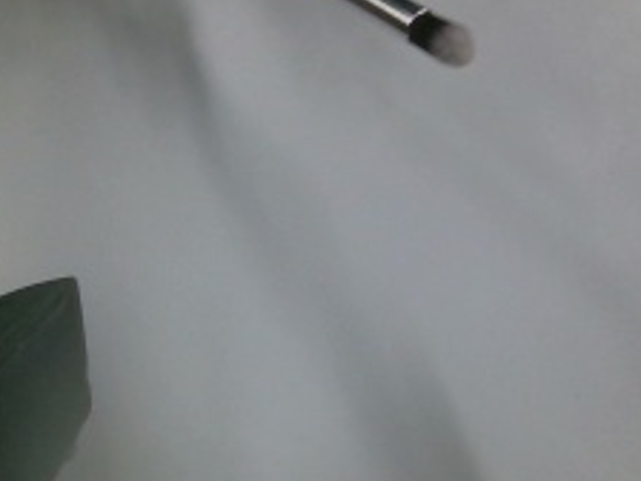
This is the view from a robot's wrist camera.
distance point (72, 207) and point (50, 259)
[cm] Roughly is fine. Close to 2 centimetres.
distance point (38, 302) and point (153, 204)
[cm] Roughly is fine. Close to 13 centimetres.
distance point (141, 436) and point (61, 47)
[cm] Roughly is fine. Close to 17 centimetres.
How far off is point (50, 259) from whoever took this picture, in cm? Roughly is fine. Depth: 20 centimetres.
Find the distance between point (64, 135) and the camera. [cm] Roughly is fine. Point (64, 135) sits about 23 centimetres away.
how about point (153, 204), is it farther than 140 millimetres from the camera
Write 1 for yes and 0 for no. 1
